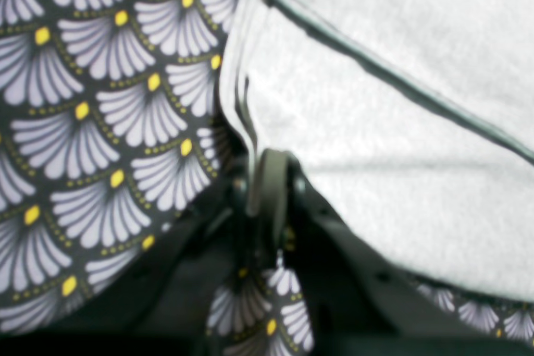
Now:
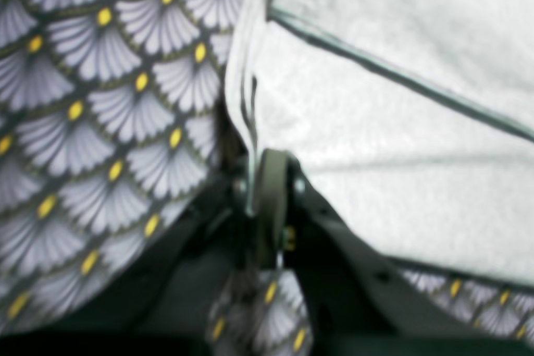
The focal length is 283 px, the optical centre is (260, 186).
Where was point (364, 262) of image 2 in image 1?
on the gripper
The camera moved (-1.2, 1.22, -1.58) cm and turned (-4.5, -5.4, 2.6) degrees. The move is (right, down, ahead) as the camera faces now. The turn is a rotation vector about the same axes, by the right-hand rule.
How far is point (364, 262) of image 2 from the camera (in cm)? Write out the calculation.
Match in image 1: it moves with the camera, so can't triangulate
Depth by eye ≈ 6.8 cm
